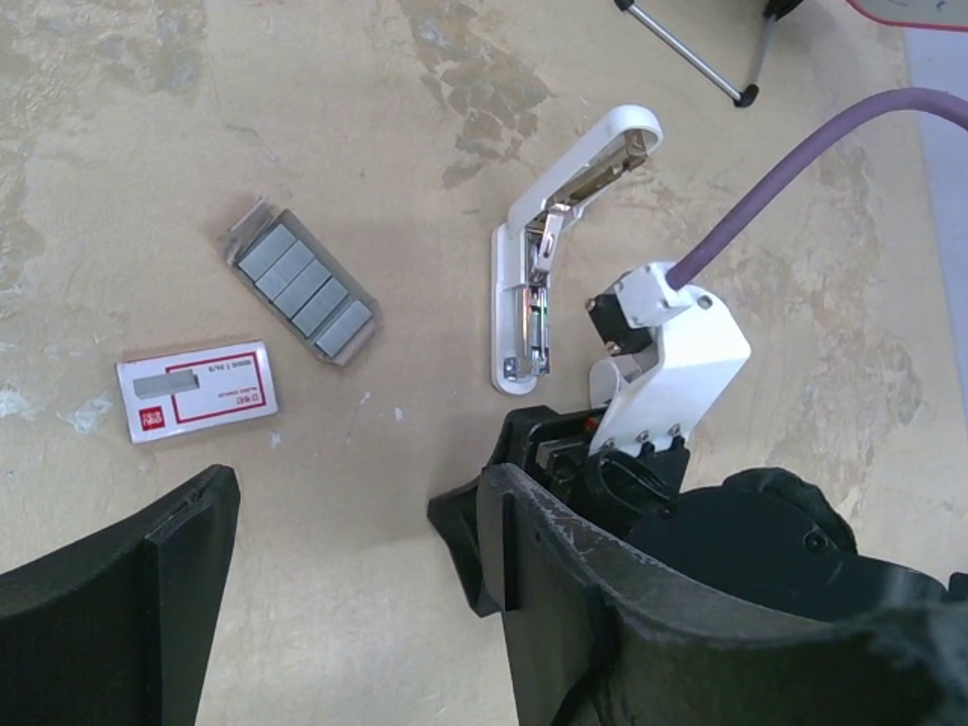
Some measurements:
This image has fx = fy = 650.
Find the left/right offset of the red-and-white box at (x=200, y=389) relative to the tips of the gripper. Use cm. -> 8.5 cm to the left
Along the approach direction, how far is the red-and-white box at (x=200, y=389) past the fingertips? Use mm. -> 116 mm
